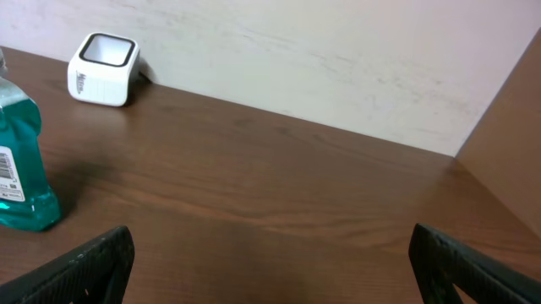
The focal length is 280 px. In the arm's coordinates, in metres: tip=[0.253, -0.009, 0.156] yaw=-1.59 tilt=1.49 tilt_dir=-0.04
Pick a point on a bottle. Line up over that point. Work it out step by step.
Bottle: at (29, 202)
Spot straight below the gripper: below the image
Offset right in the image: about -0.175 m
Offset up in the image: about 0.107 m
Image right, in the arm's axes = (cos(yaw), sin(yaw)) = (cos(-1.59), sin(-1.59)) = (-0.019, -1.000)
Image up, in the arm's axes = (-sin(yaw), cos(yaw)) = (1.000, -0.019)
Move = offset right * image right + offset up * image up = -0.175 * (-0.019, -1.000) + 0.107 * (1.000, -0.019) = (0.110, 0.173) m
Goal = tip + move = (0.253, -0.009) + (0.110, 0.173) = (0.363, 0.164) m
Length of the move = sqrt(0.110^2 + 0.173^2) = 0.205 m
Already lined up (within 0.02 m)? 0.205 >= 0.02, so no
